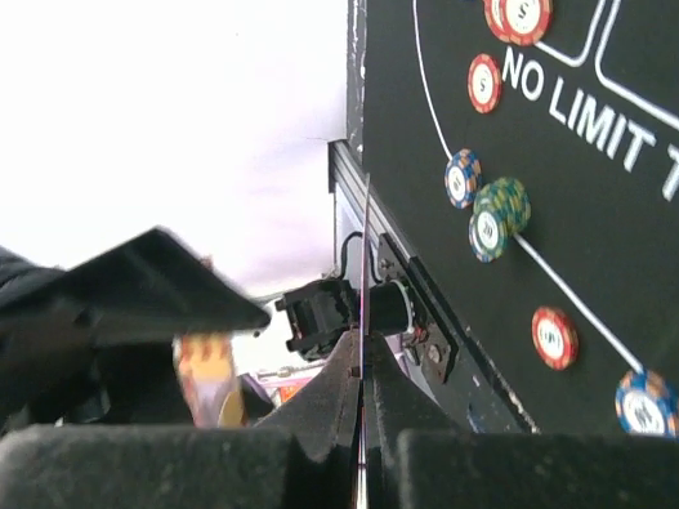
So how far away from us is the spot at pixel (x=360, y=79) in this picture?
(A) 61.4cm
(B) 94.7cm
(A) 61.4cm
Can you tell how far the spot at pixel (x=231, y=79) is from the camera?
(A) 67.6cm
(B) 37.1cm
(A) 67.6cm
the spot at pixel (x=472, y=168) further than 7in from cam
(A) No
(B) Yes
(B) Yes
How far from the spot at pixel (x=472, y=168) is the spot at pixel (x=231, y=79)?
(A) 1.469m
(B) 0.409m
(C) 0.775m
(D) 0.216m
(B) 0.409m
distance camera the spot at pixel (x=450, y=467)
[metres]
0.031m.
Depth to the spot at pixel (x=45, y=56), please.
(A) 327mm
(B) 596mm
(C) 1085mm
(B) 596mm
